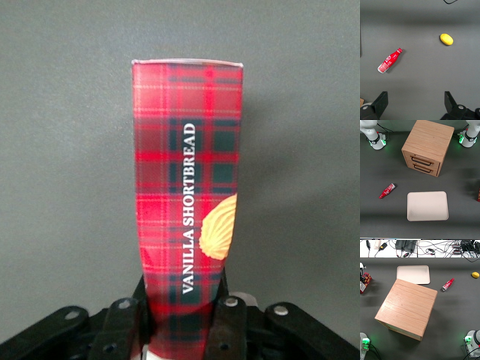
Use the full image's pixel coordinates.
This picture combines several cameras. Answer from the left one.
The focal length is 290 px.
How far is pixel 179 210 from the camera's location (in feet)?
0.372

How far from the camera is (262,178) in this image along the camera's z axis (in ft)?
0.697

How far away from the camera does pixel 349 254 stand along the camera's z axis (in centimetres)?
21.7

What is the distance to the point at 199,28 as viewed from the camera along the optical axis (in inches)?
7.77

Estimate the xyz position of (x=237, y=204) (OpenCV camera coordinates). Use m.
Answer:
(0.044, 0.019, 0.218)

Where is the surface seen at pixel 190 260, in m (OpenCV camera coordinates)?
(0.004, 0.032, 0.118)

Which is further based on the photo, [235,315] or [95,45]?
[95,45]

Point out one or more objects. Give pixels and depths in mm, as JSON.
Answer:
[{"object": "box", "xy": [186, 188], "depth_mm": 111}]

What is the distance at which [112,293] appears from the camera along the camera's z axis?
0.241m

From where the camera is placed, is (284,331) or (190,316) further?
(190,316)

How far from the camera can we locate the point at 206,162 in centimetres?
10.8

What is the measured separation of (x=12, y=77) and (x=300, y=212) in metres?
0.231

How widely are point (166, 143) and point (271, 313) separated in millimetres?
73

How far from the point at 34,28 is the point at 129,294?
0.685ft

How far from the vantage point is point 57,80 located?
21.3cm

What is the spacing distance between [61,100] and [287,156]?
0.550 ft

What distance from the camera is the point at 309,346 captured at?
85 millimetres

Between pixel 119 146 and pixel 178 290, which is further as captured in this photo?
pixel 119 146
